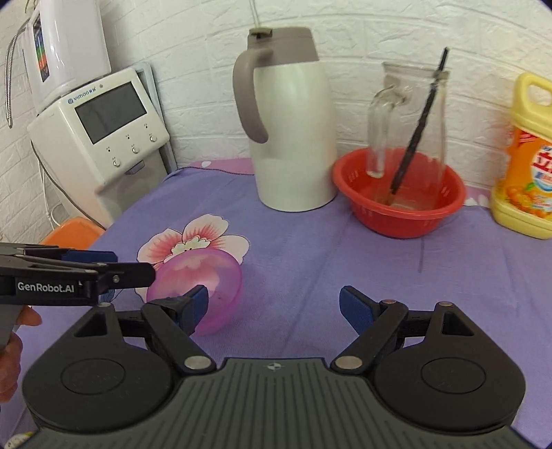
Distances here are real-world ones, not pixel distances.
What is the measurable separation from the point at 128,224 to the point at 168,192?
108 millimetres

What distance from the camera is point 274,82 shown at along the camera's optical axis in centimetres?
26.5

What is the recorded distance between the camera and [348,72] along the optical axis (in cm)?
34.8

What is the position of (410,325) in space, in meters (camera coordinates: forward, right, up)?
(0.081, 0.049, -0.037)

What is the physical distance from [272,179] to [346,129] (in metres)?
0.174

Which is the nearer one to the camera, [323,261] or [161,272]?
[161,272]

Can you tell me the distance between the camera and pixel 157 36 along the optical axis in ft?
1.361

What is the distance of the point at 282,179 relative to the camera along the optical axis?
0.344 meters

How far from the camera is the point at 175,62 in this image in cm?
44.8

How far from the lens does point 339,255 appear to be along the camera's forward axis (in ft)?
0.971

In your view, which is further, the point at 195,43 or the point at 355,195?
the point at 195,43

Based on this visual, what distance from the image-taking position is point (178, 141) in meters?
0.589

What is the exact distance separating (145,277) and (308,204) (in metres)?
0.257

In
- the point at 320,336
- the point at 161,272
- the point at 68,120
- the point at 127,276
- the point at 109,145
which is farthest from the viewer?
the point at 109,145

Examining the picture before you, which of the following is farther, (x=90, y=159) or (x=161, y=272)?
(x=90, y=159)

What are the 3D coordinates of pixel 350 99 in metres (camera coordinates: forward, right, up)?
(0.377, 0.123, 0.209)

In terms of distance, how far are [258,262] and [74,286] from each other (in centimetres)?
22.6

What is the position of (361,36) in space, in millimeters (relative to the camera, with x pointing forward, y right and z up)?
(301, 131, 291)

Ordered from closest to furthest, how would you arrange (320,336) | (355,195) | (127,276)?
1. (127,276)
2. (320,336)
3. (355,195)

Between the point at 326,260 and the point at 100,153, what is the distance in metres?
0.469

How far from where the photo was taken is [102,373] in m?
0.044

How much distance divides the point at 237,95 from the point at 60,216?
0.870 m

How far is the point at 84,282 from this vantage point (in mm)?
99
